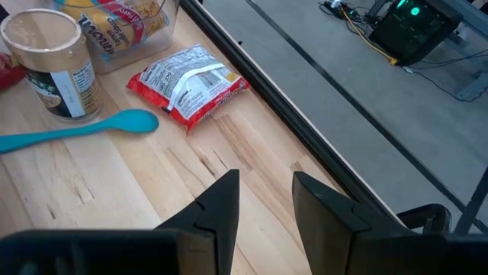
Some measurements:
In a straight line, how far is the red-and-white ramen packet located at (189, 80) from the fingertips, in centimetres?
Answer:
I estimate 24.9 cm.
